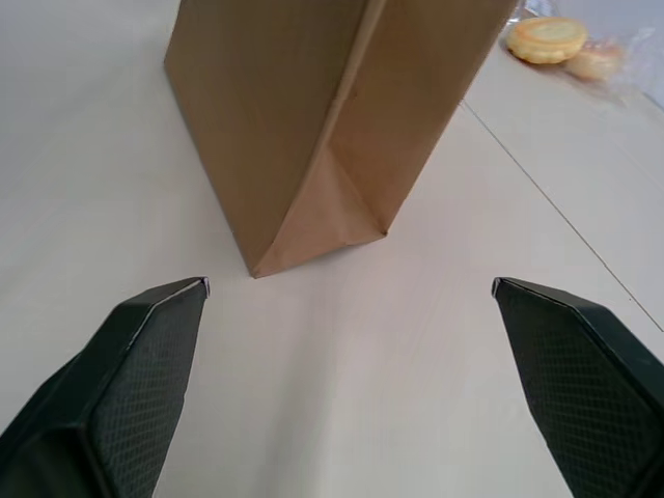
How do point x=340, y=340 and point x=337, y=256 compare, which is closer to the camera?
Point x=340, y=340

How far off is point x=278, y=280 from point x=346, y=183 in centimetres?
8.1 centimetres

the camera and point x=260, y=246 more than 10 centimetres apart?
Yep

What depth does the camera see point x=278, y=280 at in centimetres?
21.3 centimetres

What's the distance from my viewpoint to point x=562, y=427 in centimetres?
7.3 centimetres

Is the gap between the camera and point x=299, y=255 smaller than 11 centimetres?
Nope

